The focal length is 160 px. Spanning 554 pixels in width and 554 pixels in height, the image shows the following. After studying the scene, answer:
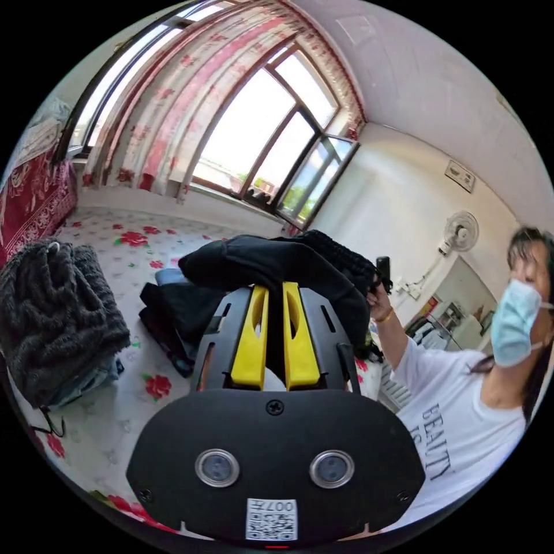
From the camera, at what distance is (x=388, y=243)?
1795 millimetres

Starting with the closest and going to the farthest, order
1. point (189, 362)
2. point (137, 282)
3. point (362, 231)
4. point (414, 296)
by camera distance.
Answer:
point (189, 362), point (137, 282), point (414, 296), point (362, 231)

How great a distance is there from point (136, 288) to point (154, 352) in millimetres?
337

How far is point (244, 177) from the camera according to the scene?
1707 mm

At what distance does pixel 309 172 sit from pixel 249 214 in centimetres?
122.9

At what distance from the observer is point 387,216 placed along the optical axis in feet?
5.753

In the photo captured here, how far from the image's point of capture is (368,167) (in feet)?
5.808

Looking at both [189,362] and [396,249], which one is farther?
[396,249]

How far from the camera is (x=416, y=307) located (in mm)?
1605

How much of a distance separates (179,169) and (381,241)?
235.4cm

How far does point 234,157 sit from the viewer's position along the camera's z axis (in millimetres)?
1465

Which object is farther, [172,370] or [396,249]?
[396,249]

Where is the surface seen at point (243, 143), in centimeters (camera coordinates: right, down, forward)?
(-38.8, -154.4, 141.0)

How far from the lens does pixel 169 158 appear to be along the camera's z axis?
2.742 feet

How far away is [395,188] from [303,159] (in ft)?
4.479

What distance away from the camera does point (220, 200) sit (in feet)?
4.742

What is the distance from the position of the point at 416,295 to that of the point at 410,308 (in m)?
0.184

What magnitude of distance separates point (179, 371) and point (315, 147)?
113.64 inches

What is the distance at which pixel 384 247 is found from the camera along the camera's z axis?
72.21 inches

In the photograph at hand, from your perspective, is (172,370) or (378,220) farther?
(378,220)

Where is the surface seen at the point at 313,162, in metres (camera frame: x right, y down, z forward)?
(0.540, -1.806, 2.057)

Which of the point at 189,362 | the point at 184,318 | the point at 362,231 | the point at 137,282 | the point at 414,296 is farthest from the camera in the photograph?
the point at 362,231

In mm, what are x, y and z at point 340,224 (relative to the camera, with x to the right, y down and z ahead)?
(900, -816, 2156)
